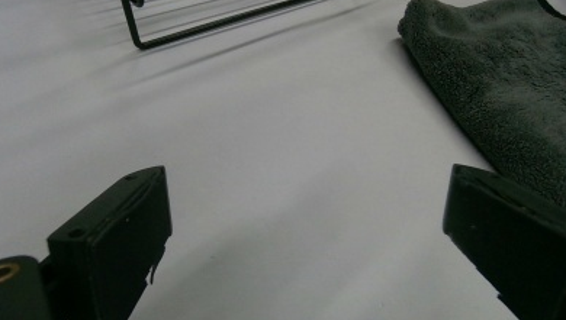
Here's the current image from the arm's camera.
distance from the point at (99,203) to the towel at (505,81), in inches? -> about 9.4 in
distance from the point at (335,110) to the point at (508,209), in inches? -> about 5.0 in
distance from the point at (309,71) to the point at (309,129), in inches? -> about 2.0 in
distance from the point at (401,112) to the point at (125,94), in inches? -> about 6.5 in
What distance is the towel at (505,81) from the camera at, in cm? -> about 20.6 cm
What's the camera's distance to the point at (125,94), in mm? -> about 175 mm
